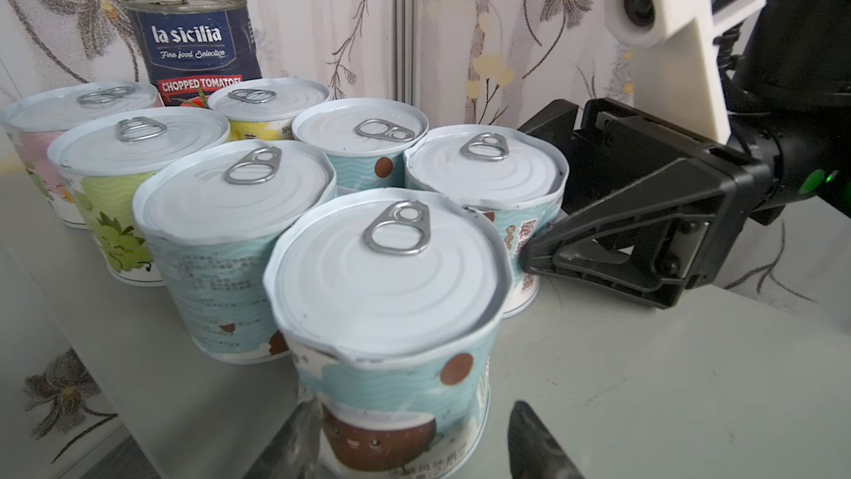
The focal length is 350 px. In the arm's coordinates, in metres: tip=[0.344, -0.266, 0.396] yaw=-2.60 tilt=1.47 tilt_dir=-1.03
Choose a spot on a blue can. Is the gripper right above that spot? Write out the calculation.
Blue can: pixel (192, 29)
Where the gripper would land: (409, 413)
Offset right in the image ≈ -0.133 m
Offset up in the image ≈ 0.188 m
Image right, in the arm's axes = (cos(yaw), sin(yaw)) = (cos(-2.60), sin(-2.60)) = (-0.857, -0.516)
Image up, in the arm's axes = (-sin(yaw), cos(yaw)) = (0.516, -0.857)
Move = offset right * image right + offset up * image up = -0.133 * (-0.857, -0.516) + 0.188 * (0.516, -0.857) = (0.211, -0.092) m
Target = tip + move = (0.344, -0.266) + (0.211, -0.092) = (0.555, -0.358) m
Distance to move = sqrt(0.211^2 + (-0.092)^2) = 0.230 m
Lined up (within 0.02 m)? 0.230 >= 0.02, so no
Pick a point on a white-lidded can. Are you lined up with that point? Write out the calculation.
White-lidded can: pixel (388, 276)
Where the gripper would land: (409, 413)
Offset right in the image ≈ -0.006 m
Offset up in the image ≈ 0.026 m
Image right, in the arm's axes = (cos(yaw), sin(yaw)) = (cos(-2.60), sin(-2.60)) = (-0.857, -0.516)
Image up, in the arm's axes = (-sin(yaw), cos(yaw)) = (0.516, -0.857)
Move = offset right * image right + offset up * image up = -0.006 * (-0.857, -0.516) + 0.026 * (0.516, -0.857) = (0.019, -0.019) m
Target = tip + move = (0.344, -0.266) + (0.019, -0.019) = (0.363, -0.285) m
Distance to move = sqrt(0.019^2 + (-0.019)^2) = 0.027 m
Lined up (within 0.02 m)? 0.027 >= 0.02, so no
